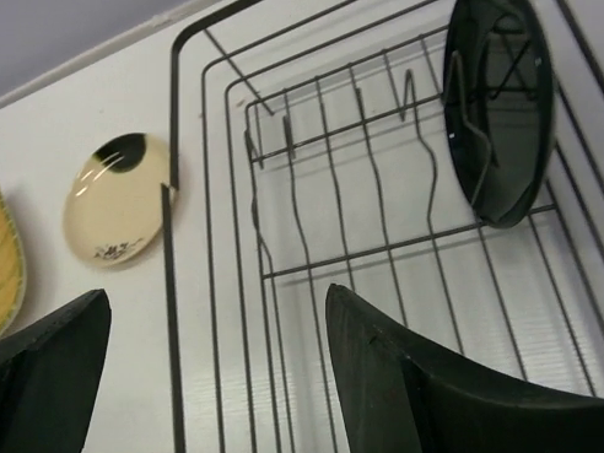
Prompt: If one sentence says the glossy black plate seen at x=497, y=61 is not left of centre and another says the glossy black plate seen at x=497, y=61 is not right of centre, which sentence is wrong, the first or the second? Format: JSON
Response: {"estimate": "the second"}

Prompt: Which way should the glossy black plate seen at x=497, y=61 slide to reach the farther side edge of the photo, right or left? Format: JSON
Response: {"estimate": "left"}

